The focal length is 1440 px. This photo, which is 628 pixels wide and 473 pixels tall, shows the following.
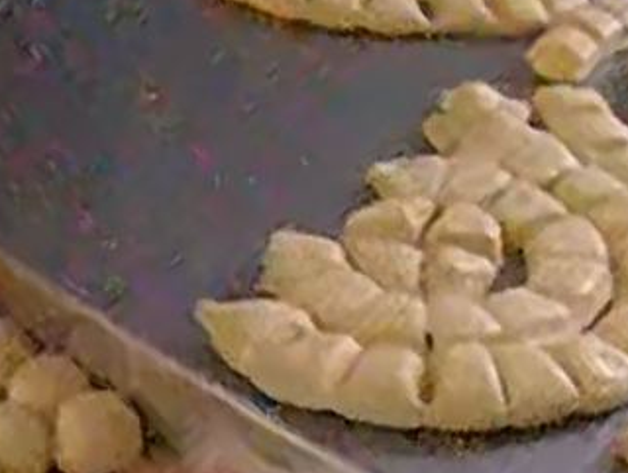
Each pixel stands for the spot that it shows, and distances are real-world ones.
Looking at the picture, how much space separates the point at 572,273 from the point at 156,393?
0.251 m

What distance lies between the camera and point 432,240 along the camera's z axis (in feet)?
2.747

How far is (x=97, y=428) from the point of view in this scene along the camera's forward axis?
0.691 m

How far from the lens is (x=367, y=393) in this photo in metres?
0.727

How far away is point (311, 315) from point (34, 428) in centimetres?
16.3

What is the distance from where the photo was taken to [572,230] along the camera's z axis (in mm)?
835

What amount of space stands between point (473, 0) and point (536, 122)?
147mm

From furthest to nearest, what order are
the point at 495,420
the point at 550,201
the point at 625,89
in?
the point at 625,89, the point at 550,201, the point at 495,420

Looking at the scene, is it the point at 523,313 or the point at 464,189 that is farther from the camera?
the point at 464,189

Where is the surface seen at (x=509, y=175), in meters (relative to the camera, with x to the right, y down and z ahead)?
(0.120, -0.037, 0.884)

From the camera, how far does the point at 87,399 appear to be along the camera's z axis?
70.2 centimetres

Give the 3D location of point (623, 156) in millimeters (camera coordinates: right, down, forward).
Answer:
(194, -50, 899)

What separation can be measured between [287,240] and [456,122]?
0.546ft

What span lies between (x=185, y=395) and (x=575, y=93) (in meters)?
0.398

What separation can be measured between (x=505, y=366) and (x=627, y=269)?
0.385 ft

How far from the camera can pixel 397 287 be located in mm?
784

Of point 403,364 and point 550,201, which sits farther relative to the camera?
point 550,201

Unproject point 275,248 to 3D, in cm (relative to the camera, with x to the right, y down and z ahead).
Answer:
(-2.1, 0.7, 80.9)

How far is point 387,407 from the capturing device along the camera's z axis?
2.371 ft

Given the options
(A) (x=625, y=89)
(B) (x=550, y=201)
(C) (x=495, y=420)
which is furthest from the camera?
(A) (x=625, y=89)

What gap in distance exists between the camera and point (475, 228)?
83.8 centimetres

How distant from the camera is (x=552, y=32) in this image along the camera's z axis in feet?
3.378

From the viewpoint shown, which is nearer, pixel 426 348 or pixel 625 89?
pixel 426 348
